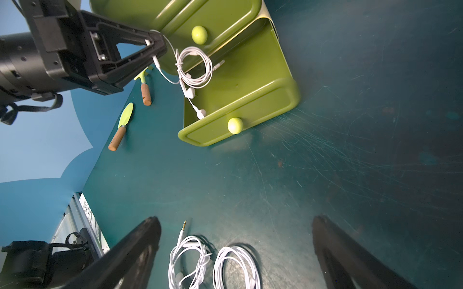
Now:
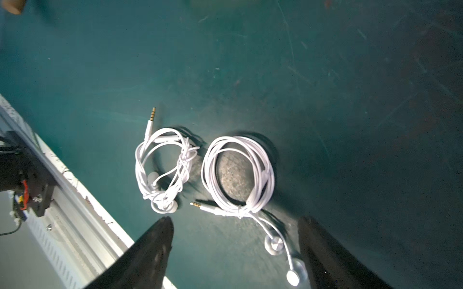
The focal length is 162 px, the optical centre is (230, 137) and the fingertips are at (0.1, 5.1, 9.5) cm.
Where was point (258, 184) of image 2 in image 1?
[247, 288]
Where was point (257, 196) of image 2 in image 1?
out of view
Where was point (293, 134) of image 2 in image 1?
[269, 247]
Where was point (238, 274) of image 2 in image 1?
out of view
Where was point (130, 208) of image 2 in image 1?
out of view
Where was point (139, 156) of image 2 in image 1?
[172, 258]
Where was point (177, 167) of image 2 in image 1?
[196, 270]
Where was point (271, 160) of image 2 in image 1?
[257, 267]
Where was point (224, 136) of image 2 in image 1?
[227, 246]
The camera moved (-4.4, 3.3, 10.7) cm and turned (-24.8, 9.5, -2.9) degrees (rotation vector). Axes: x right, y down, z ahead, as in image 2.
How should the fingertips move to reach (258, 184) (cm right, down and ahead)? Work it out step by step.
In image 1: (247, 288)
Lens distortion: small
Corrected for the turn = (247, 288) rotated by (24.8, -9.5, 2.9) degrees = (215, 190)
Parallax in x = 215 − 258 = -43 px
Pixels from centre = 215 − 230 = -15 px
Depth = (focal length × move right − pixels from centre × move ahead) / parallax = (162 × (-4.4) − (-15) × 10.7) / (-43) = (-712.8 − (-160.5)) / (-43) = -552.3 / (-43) = 12.8 cm
Right of the camera ≈ 2.2 cm
Down from the camera ≈ 3.5 cm
Offset = (right, down, depth) − fingertips = (2.2, 3.5, 12.8) − (0.1, 5.1, 9.5) = (2.1, -1.6, 3.3) cm
Between the fingers? no
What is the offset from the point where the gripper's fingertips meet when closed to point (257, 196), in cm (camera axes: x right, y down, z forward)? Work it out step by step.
In image 1: out of view, so can't triangulate
Depth by eye ≈ 13.4 cm
Right of the camera ≈ 2.2 cm
Down from the camera ≈ 4.6 cm
Offset = (right, down, depth) − fingertips = (2.2, 4.6, 13.4) − (0.1, 5.1, 9.5) = (2.1, -0.5, 3.9) cm
Between the fingers? no
